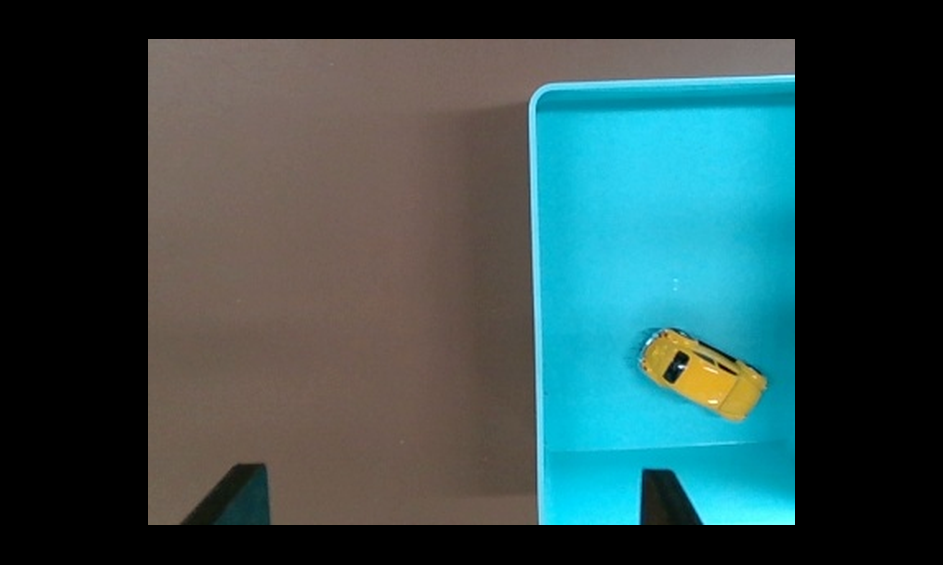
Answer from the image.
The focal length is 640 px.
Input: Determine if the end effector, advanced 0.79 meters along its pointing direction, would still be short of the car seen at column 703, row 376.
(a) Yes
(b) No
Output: (b) No
